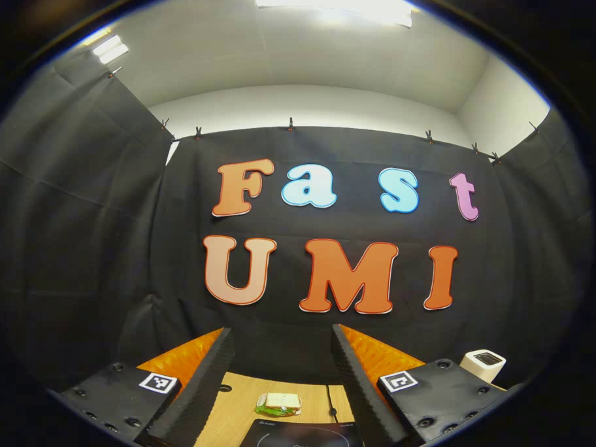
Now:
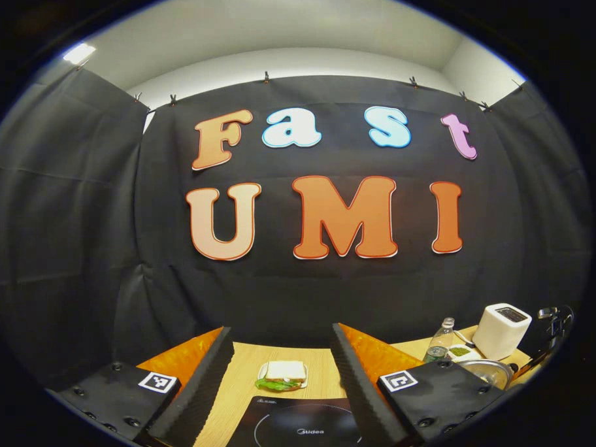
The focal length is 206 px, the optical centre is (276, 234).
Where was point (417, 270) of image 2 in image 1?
[408, 323]
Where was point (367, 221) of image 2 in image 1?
[368, 282]
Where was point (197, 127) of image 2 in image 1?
[220, 169]
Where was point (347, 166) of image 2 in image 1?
[356, 230]
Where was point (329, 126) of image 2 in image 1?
[344, 187]
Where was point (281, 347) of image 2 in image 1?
[276, 383]
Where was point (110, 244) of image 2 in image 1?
[124, 273]
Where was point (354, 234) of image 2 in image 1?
[355, 294]
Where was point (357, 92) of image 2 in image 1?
[374, 150]
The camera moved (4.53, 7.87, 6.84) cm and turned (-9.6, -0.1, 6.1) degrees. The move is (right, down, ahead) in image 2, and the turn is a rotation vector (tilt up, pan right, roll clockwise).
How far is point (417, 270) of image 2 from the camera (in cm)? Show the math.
Same point in image 1: (408, 323)
Lens distortion: too large to triangulate
Estimated depth ≈ 50.4 cm
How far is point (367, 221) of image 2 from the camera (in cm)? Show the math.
Same point in image 1: (368, 282)
Lens distortion: too large to triangulate
Estimated depth ≈ 53.4 cm
